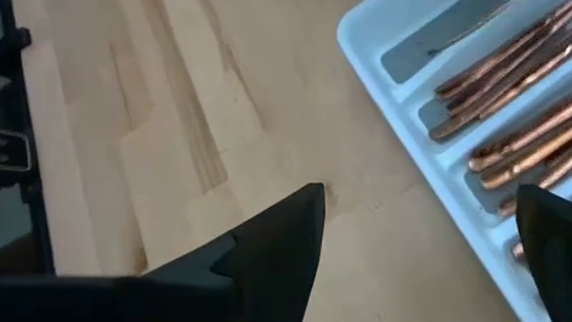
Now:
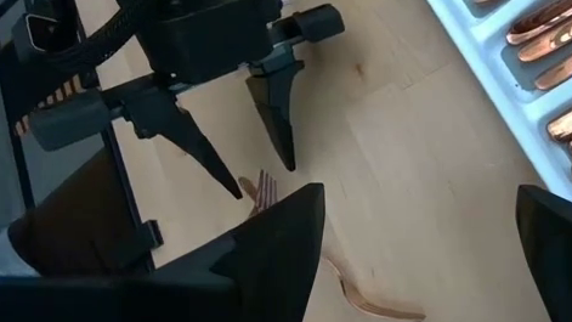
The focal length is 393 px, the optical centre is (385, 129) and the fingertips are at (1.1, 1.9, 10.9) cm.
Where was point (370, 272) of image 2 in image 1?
out of view
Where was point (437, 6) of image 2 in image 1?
[402, 133]
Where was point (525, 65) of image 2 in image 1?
[486, 191]
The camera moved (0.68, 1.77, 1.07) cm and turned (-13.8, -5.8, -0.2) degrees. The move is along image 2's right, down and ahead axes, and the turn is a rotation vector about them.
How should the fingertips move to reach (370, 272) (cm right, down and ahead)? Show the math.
Match in image 1: out of view, so can't triangulate
Depth ≈ 27.7 cm
Right of the camera = (x - centre x) · depth / focal length = (370 - 385) · 27.7 / 393 = -1.1 cm
Down from the camera = (y - centre y) · depth / focal length = (272 - 129) · 27.7 / 393 = 10.1 cm
Offset = (right, down, depth) - fingertips = (-1.1, 10.1, 27.7) - (1.1, 1.9, 10.9) = (-2.2, 8.2, 16.8) cm
Would the fingertips close on that exact spot? no
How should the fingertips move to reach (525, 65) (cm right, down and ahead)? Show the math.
Match in image 1: (486, 191)
Lens distortion: small
Without the rotation = (486, 191) rotated by (13.8, 5.8, 0.2) degrees = (529, 97)
Shift in y = 97 - 65 = 32 px
Pixels from centre = 97 - 129 = -32 px
Depth = (focal length · move down - pixels from centre · move ahead) / shift = (393 · 1.77 - (-32) · 1.07) / 32 = (695.61 - (-34.24)) / 32 = 729.85 / 32 = 22.8 cm
Right of the camera = (x - centre x) · depth / focal length = (525 - 385) · 22.8 / 393 = 8.1 cm
Down from the camera = (y - centre y) · depth / focal length = (65 - 129) · 22.8 / 393 = -3.7 cm
Offset = (right, down, depth) - fingertips = (8.1, -3.7, 22.8) - (1.1, 1.9, 10.9) = (7.0, -5.6, 11.9) cm
Would the fingertips close on that exact spot? no
